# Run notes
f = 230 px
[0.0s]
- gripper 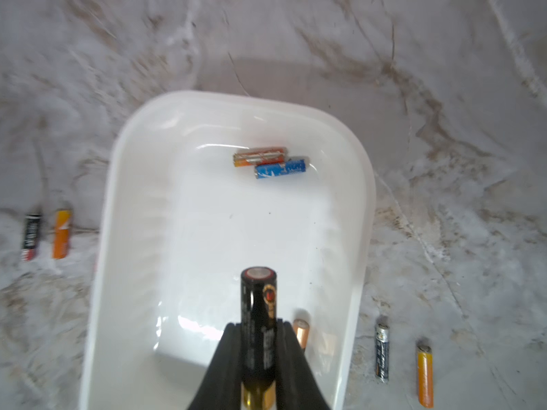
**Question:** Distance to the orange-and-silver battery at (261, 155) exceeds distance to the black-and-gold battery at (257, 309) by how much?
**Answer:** 4.5 inches

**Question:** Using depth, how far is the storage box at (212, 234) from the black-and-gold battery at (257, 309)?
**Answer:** 5.2 inches

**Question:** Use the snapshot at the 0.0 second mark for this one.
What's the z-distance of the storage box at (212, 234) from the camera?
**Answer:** 7.9 inches

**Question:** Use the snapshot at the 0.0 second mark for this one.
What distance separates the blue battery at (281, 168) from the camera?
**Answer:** 7.5 inches

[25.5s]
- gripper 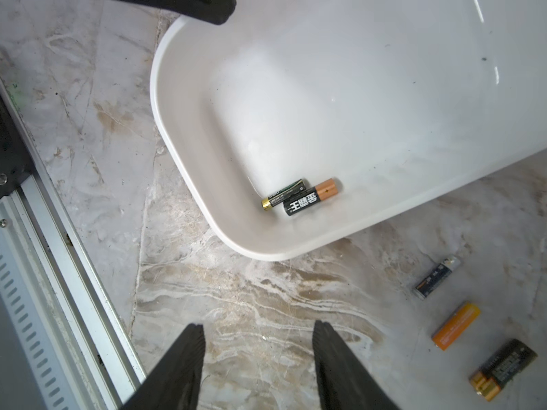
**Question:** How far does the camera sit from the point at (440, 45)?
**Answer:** 8.2 inches

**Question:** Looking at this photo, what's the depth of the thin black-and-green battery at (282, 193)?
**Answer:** 8.5 inches

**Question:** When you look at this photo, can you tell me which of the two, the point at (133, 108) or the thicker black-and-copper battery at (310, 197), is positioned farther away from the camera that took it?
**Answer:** the point at (133, 108)

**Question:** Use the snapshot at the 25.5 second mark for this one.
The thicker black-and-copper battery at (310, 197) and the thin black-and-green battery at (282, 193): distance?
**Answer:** 1.0 inches

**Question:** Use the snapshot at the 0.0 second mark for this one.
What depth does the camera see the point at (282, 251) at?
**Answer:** 7.9 inches

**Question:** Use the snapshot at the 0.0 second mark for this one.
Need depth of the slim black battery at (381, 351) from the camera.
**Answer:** 7.8 inches

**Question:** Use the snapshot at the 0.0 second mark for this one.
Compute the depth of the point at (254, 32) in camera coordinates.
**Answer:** 7.8 inches

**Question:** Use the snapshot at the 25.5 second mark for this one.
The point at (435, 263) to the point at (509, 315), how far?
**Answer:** 2.5 inches

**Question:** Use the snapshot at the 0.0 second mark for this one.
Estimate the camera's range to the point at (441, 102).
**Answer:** 7.8 inches

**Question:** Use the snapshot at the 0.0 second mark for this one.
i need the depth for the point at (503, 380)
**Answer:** 8.0 inches

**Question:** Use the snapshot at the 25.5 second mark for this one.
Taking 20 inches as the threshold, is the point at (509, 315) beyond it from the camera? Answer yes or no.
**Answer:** no

